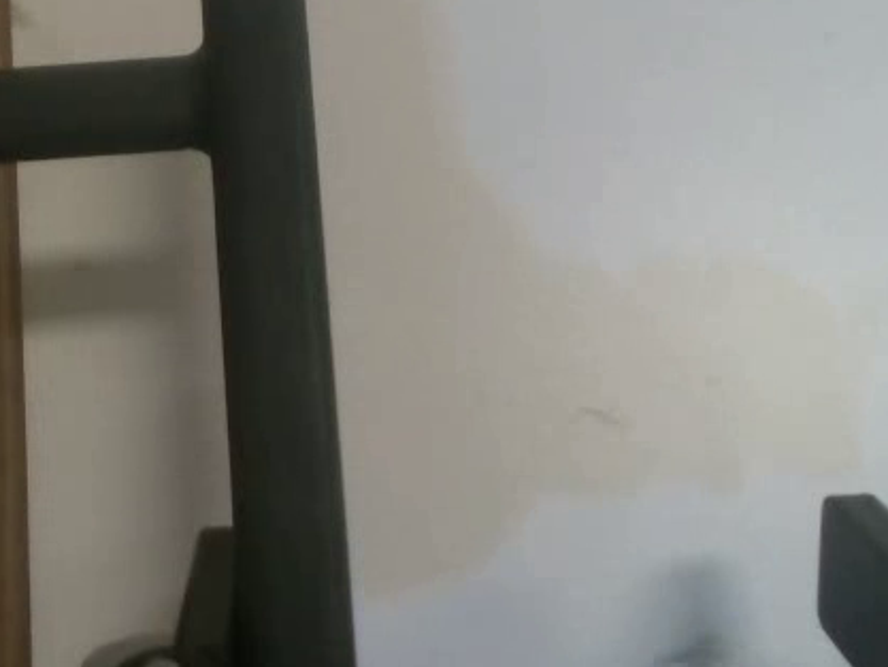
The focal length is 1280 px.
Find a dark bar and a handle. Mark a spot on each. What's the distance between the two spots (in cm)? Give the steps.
Dark bar: at (137, 105), depth ~ 17.4 cm
Handle: at (280, 423), depth ~ 15.8 cm
Difference in the image plane ~ 4.6 cm
Depth difference = 17.4 - 15.8 = 1.6 cm
Total distance = sqrt(difference in the image plane**2 + depth difference**2) = sqrt(4.6**2 + 1.6**2) = 4.9 cm
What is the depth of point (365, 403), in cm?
24.0
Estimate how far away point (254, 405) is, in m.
0.159
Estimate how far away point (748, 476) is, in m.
0.233
